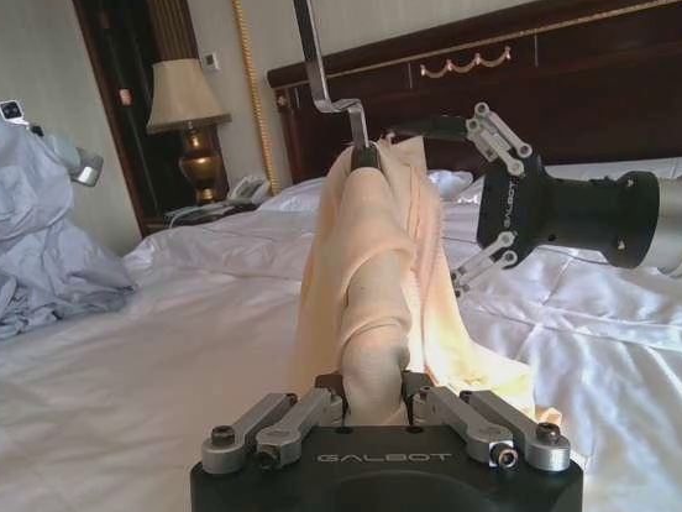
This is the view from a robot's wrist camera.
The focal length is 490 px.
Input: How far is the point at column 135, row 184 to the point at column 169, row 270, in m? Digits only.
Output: 2.415
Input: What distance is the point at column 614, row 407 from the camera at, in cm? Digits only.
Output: 54.6
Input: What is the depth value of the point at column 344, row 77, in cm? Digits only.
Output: 211.6
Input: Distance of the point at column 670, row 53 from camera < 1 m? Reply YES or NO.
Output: NO
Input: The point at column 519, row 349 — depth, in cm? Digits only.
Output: 68.8
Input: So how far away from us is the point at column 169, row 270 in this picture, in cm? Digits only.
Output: 147.8
